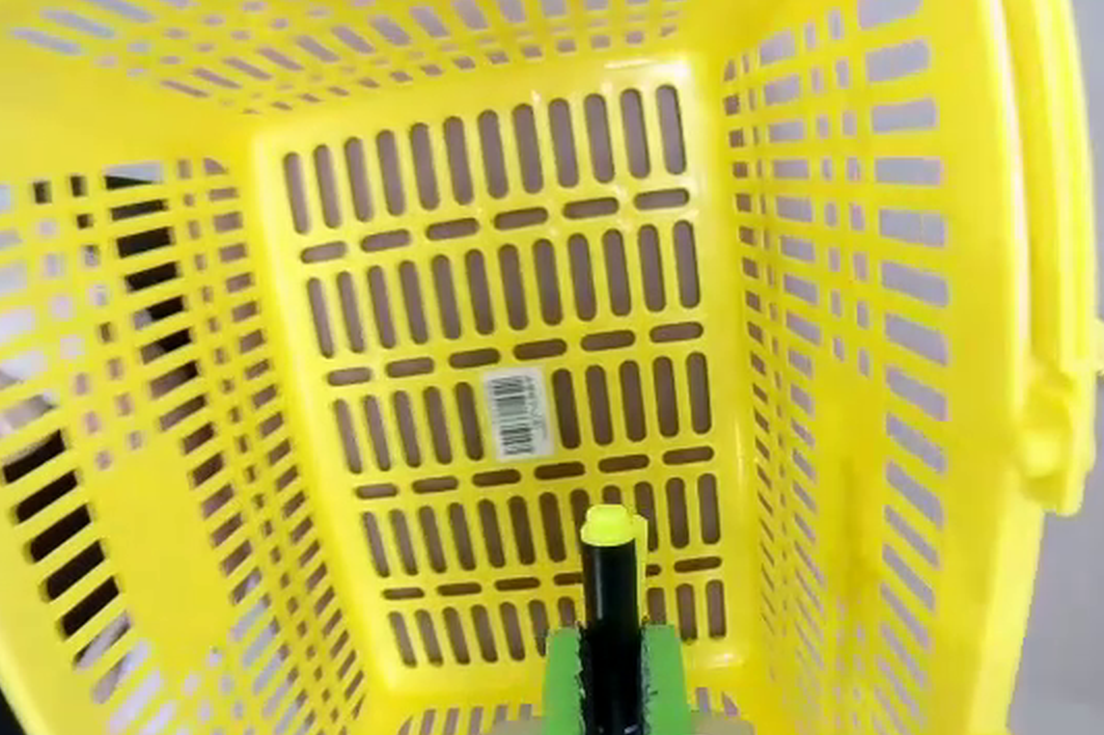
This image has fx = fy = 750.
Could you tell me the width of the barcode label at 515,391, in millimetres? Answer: My estimate is 24 mm.
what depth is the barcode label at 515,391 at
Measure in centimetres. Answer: The depth is 30.7 cm.
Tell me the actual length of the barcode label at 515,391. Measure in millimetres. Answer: 37 mm, roughly.
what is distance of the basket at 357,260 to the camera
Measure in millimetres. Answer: 290 mm or so.
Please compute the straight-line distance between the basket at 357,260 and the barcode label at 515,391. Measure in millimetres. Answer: They're about 85 mm apart.
